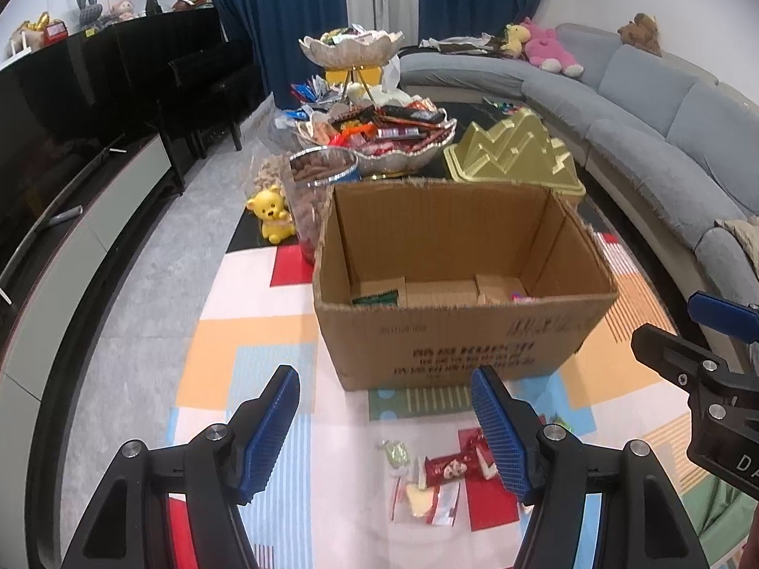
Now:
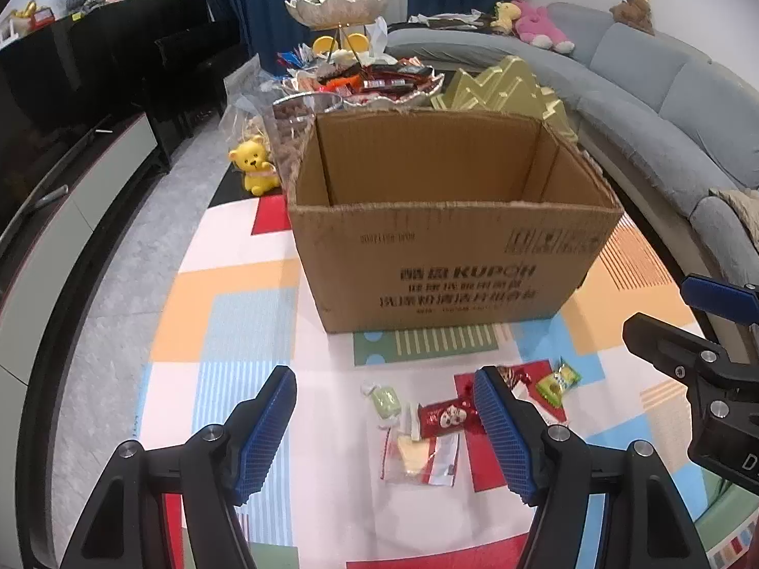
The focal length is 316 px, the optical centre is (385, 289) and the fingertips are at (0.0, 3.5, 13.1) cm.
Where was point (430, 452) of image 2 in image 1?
[434, 498]
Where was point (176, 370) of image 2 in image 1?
[202, 416]
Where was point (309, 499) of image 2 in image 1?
[328, 535]
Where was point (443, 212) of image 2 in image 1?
[452, 312]
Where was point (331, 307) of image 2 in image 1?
[349, 373]
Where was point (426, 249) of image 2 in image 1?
[437, 335]
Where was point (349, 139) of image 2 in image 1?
[365, 210]
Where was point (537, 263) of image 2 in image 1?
[535, 340]
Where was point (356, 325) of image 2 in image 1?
[371, 385]
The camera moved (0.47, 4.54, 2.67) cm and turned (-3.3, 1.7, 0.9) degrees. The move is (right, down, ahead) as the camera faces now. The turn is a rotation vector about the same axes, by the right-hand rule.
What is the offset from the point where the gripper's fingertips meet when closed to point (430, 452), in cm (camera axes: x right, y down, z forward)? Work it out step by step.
In image 1: (434, 498)
Lens distortion: too large to triangulate
Estimated depth ≈ 21.5 cm
Right of the camera ≈ 3.5 cm
Down from the camera ≈ 12.4 cm
From the fingertips = (right, down, depth) − fingertips = (3.5, 12.4, 21.5) − (0.0, 3.5, 13.1) = (3.5, 8.9, 8.4) cm
Would the fingertips close on that exact spot? no
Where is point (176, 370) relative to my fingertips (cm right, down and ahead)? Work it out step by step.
In image 1: (202, 416)
Lens distortion: too large to triangulate
Estimated depth ≈ 26.6 cm
Right of the camera ≈ -21.4 cm
Down from the camera ≈ 8.4 cm
From the fingertips = (right, down, depth) − fingertips = (-21.4, 8.4, 26.6) − (0.0, 3.5, 13.1) = (-21.4, 4.9, 13.5) cm
Would the fingertips close on that exact spot? no
